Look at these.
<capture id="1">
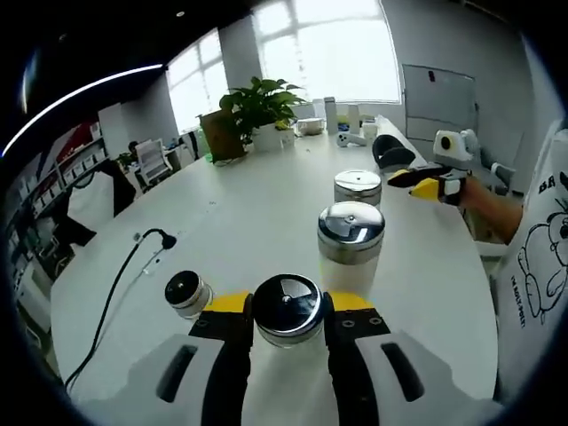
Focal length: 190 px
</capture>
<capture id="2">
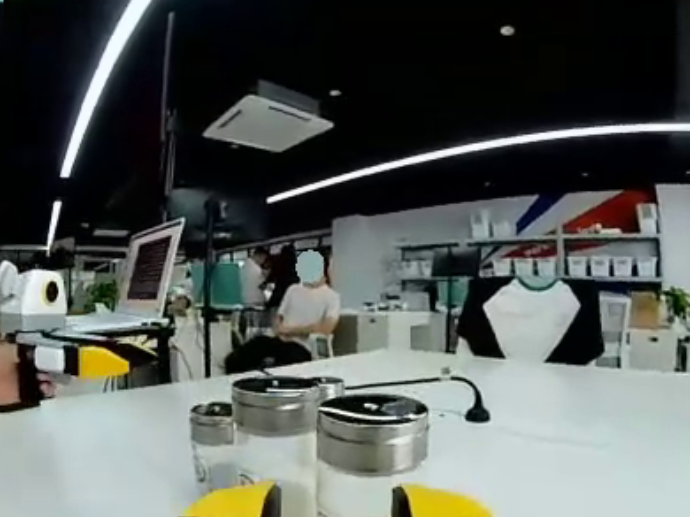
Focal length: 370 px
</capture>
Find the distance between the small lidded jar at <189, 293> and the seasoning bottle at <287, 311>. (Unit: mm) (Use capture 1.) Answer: My estimate is 98 mm.
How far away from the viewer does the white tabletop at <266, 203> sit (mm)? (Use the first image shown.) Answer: Somewhere near 435 mm.
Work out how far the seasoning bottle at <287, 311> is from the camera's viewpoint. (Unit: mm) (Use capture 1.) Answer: About 100 mm from the camera.
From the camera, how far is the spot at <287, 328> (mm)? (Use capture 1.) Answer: Close to 90 mm.
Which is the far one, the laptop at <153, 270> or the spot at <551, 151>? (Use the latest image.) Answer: My answer is the spot at <551, 151>.
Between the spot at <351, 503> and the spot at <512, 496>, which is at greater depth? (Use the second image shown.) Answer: The spot at <512, 496> is farther.
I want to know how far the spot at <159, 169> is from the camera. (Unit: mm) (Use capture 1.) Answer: I'd estimate 2271 mm.
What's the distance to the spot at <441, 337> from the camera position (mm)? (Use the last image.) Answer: It's roughly 4159 mm from the lens.
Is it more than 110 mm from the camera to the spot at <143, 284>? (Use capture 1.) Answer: Yes.
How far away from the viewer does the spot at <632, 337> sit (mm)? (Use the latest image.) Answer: 2023 mm.
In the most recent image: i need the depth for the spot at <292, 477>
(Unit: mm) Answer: Around 189 mm.
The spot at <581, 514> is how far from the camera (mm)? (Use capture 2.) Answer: Somewhere near 209 mm.
